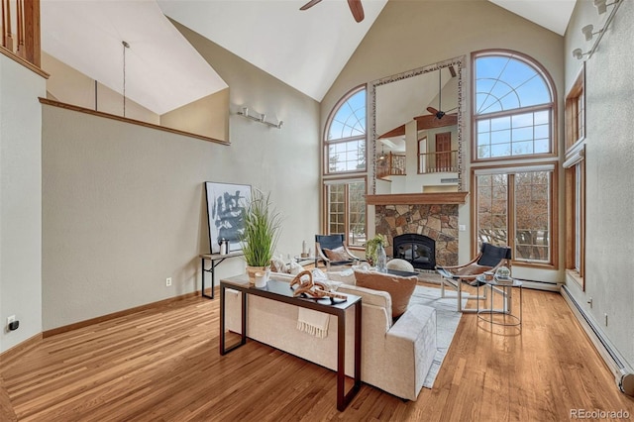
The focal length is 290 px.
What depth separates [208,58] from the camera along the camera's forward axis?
16.3 ft

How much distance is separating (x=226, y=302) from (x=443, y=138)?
526cm

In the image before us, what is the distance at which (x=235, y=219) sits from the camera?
530 cm

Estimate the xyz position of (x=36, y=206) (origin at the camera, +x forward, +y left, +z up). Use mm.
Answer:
(3049, 2994, 48)

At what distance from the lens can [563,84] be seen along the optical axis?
498cm

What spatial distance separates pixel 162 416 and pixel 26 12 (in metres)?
4.16

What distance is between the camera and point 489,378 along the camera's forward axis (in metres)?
2.41

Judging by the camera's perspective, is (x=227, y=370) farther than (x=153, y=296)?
No

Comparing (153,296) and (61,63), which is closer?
(153,296)

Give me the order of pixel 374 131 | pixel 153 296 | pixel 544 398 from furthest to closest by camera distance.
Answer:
pixel 374 131 → pixel 153 296 → pixel 544 398

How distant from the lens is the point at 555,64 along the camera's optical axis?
5027mm

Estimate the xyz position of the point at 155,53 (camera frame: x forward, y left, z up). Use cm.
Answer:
(487, 276, 267)

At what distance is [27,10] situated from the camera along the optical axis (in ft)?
9.88

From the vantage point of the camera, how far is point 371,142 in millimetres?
6988

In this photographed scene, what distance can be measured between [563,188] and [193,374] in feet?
20.0

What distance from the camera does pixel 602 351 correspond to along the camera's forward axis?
2.71m

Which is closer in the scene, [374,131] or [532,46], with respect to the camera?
[532,46]

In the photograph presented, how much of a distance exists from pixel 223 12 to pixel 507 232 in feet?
21.0

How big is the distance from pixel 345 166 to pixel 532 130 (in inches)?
156

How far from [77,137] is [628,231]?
18.4 ft

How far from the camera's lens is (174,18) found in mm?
4363

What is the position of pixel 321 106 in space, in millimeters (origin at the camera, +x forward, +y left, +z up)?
(7805, -122, 2852)

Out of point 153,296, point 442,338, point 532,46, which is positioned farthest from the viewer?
point 532,46
